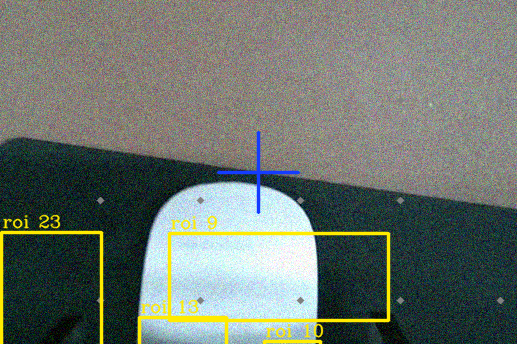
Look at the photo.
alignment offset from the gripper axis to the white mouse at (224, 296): left by 0 centimeters; up by 1 centimeter
